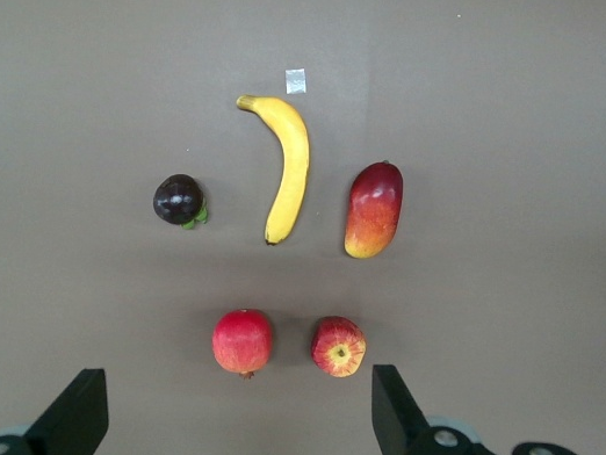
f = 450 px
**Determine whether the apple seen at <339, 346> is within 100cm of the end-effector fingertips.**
yep

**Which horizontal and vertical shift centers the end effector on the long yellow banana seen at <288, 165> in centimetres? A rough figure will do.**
Shift it 3cm right and 8cm up.

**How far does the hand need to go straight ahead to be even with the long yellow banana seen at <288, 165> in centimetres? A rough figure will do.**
The long yellow banana seen at <288, 165>: 39cm.

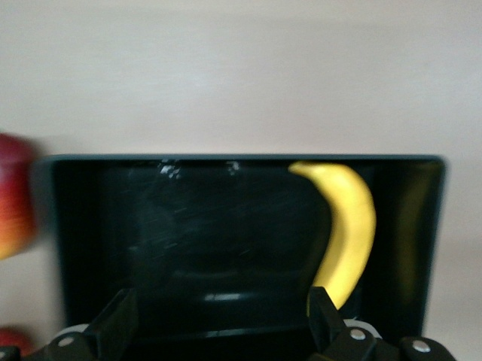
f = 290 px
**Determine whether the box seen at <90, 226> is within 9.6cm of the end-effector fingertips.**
nope

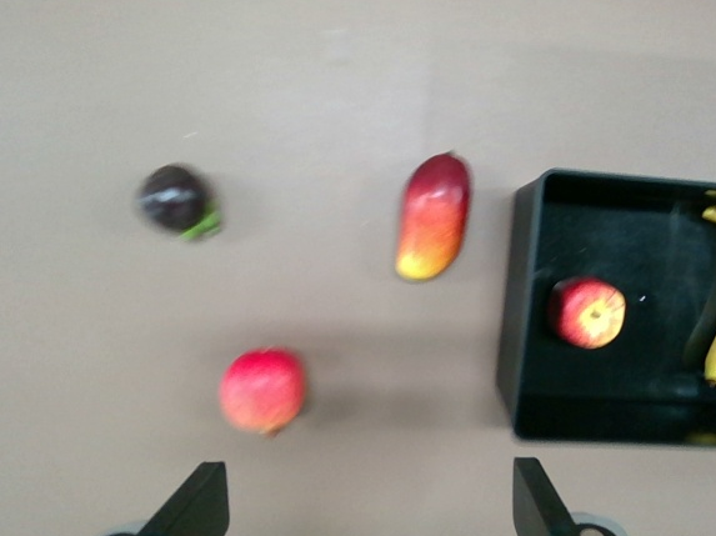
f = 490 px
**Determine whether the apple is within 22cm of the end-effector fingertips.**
nope

